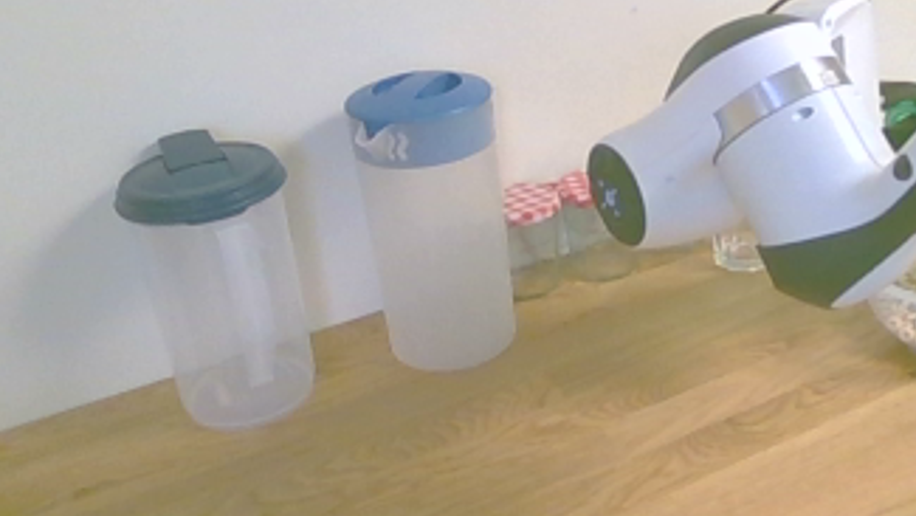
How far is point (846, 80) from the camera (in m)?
0.65
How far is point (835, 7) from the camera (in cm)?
78.5
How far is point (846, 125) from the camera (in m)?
0.63
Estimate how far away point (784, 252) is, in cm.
63.8
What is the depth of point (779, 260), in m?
0.65
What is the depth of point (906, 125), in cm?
87.4
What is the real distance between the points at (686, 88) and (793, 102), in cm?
7.2
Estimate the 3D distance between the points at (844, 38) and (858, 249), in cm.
24.3
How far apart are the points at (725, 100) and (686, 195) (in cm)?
7.0
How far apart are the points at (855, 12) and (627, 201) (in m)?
0.24
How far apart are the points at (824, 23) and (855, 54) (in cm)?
5.0
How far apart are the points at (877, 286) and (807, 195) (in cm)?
6.7
